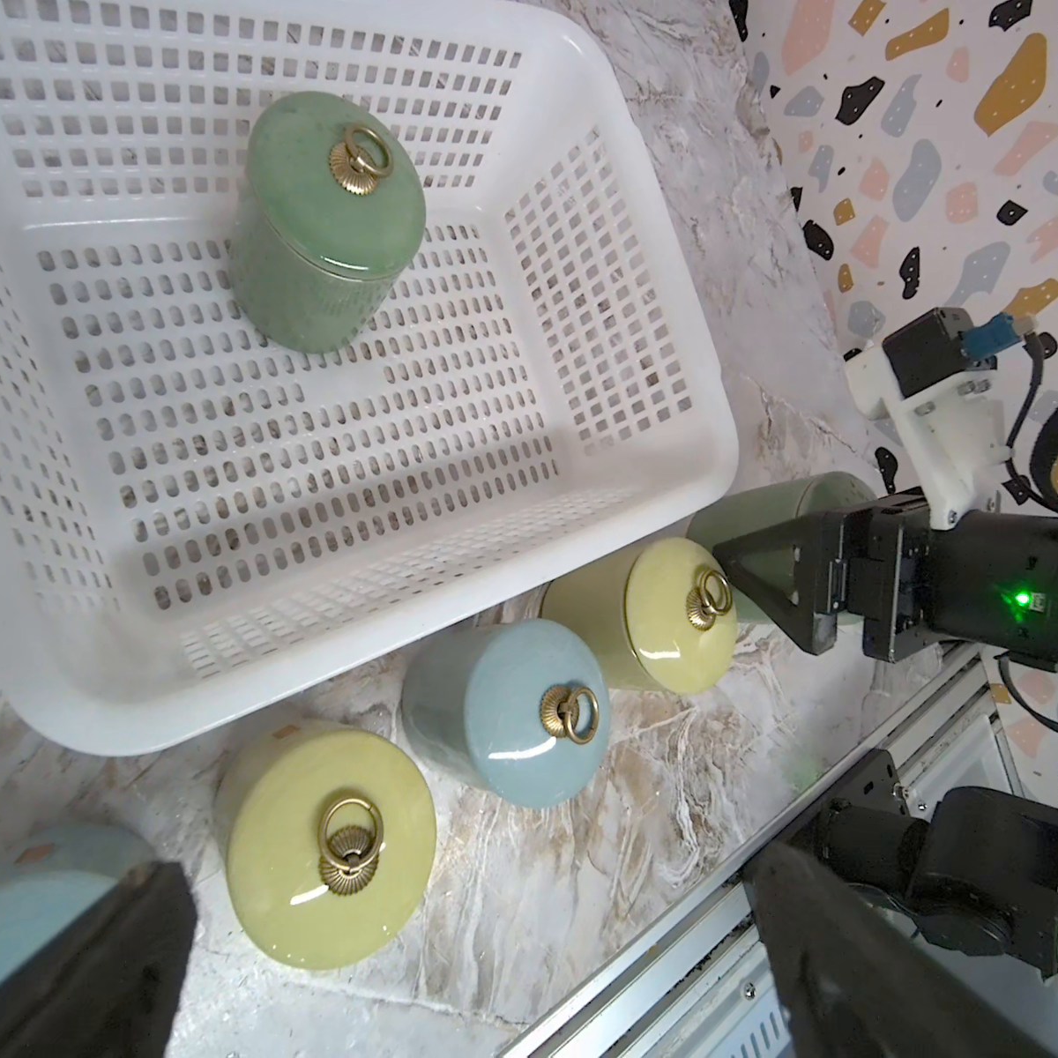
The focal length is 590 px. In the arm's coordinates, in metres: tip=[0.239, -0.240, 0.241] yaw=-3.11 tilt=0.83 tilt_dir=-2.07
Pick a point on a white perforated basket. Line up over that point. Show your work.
White perforated basket: pixel (212, 512)
Going straight down, the gripper lands at: (292, 778)
Offset right in the picture ~ -0.029 m
Offset up in the picture ~ 0.109 m
Picture right, in the arm's axes = (cos(yaw), sin(yaw)) = (cos(-3.11), sin(-3.11)) = (-1.000, -0.032)
Picture up, in the arm's axes = (-sin(yaw), cos(yaw)) = (0.032, -1.000)
Move = offset right * picture right + offset up * picture up = -0.029 * (-1.000, -0.032) + 0.109 * (0.032, -1.000) = (0.032, -0.108) m
Goal = tip + move = (0.239, -0.240) + (0.032, -0.108) = (0.271, -0.348) m
Length of the move = sqrt(0.032**2 + (-0.108)**2) = 0.113 m
Already lined up (within 0.02 m)? 0.113 >= 0.02, so no
